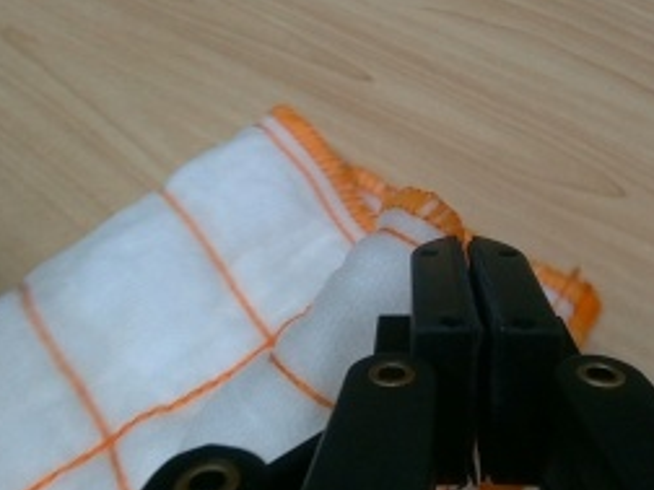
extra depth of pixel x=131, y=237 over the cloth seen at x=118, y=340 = 2.1cm.
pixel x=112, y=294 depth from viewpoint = 14.8cm.
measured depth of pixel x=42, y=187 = 19.7cm.
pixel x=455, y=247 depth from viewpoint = 10.5cm.
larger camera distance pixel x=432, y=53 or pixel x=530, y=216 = Pixel x=432, y=53.
